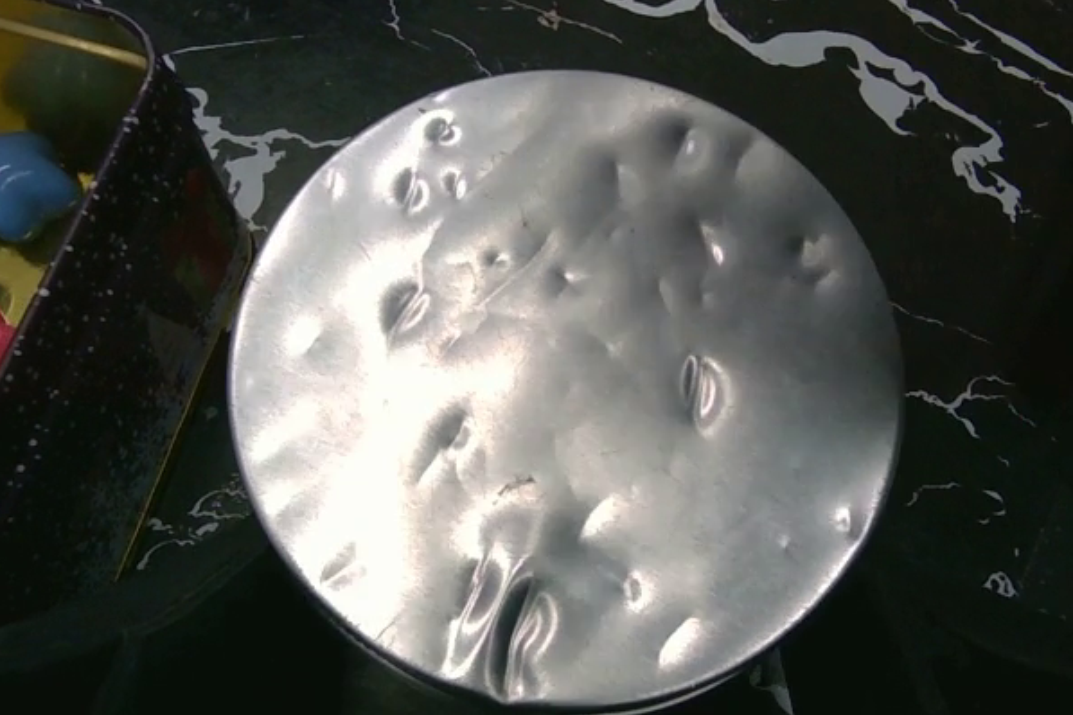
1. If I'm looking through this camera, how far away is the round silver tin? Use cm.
The round silver tin sits about 8.5 cm away.
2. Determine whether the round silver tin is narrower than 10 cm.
Yes
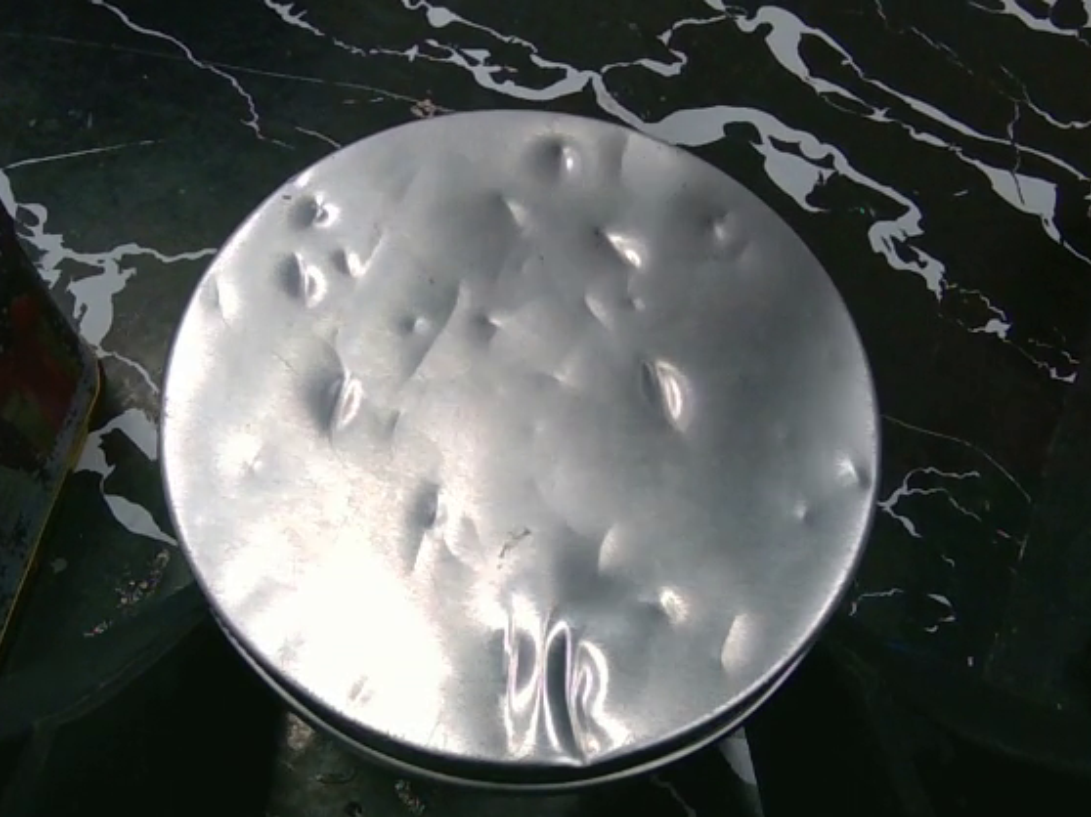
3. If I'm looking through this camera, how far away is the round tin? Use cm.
The round tin sits about 9.1 cm away.
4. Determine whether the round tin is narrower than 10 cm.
Yes
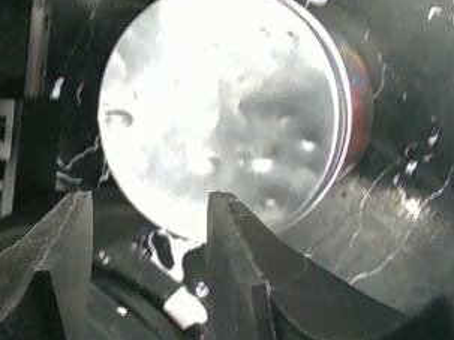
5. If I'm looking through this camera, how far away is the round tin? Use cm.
The round tin sits about 20.0 cm away.
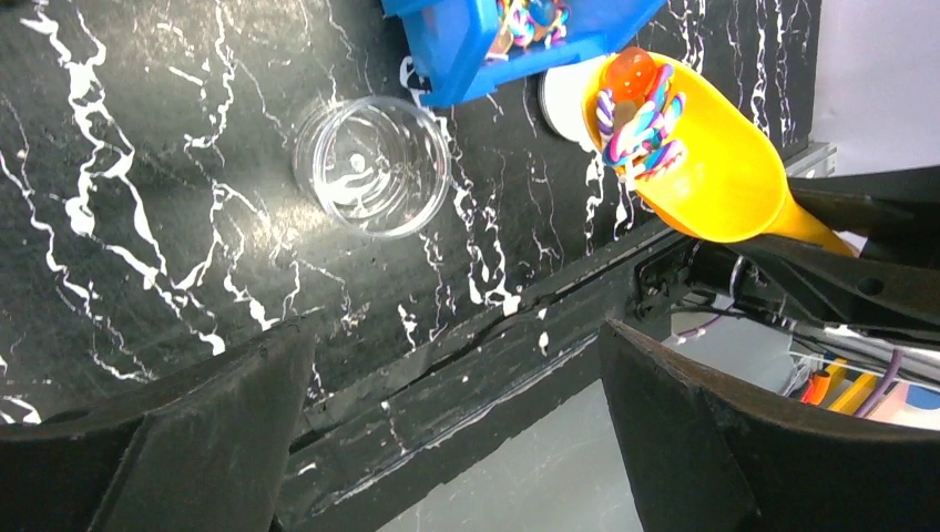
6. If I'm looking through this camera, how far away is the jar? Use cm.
The jar sits about 33.6 cm away.
